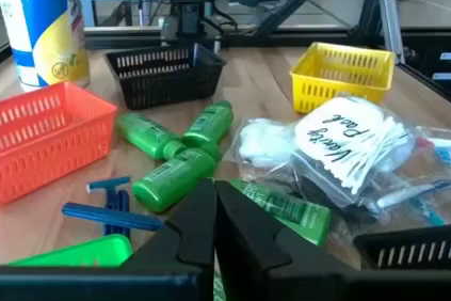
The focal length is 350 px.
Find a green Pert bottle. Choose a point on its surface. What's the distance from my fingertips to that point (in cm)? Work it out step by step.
Where the fingertips would meet: at (213, 202), depth ≈ 11.0 cm
Green Pert bottle: at (303, 215), depth ≈ 26.2 cm
Forward = object depth - fingertip depth = 26.2 - 11.0 = 15.2 cm
Right of the fingertips ≈ 8.2 cm
Down from the fingertips ≈ 3.7 cm
Straight-line distance = √(forward² + right² + down²) = √(15.2² + 8.2² + 3.7²) = 17.7 cm
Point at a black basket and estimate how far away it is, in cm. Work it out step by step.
Position in the image: (165, 75)
Edges: (119, 81), (220, 70)
Apparent size = √((220 - 119)² + (81 - 70)²) = 102 px
Real size ≈ 14.2 cm
Distance from the camera = focal length · real size / apparent size = 350 · 14.2 / 102 = 48.7 cm
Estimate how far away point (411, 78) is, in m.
0.566
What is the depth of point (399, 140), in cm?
30.1
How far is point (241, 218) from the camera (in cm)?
7.9
